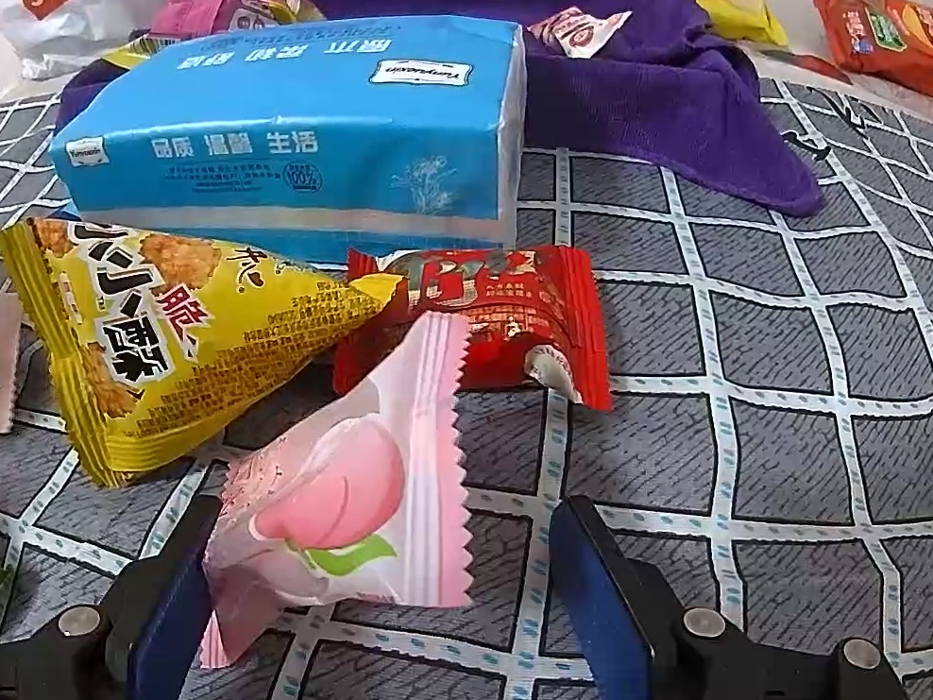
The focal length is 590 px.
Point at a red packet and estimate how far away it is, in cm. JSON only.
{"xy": [494, 315], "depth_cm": 12.9}
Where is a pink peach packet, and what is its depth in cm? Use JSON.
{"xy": [357, 499], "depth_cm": 9.0}
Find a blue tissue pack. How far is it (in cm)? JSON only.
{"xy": [305, 130], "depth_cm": 14.6}
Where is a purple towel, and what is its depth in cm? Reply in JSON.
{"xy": [654, 102], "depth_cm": 19.2}
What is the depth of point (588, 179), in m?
0.20
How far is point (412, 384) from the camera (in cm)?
9.5
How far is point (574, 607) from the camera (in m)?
0.10
